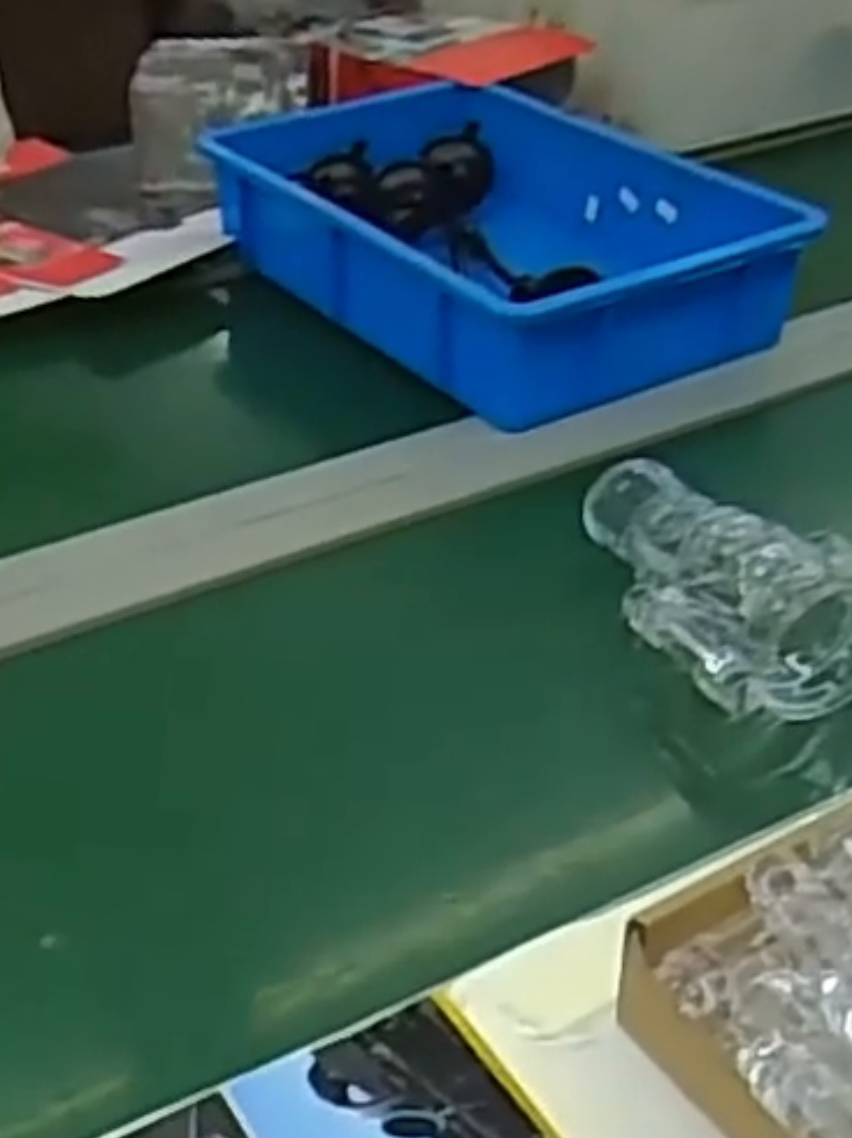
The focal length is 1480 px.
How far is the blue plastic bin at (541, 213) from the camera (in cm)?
109.6
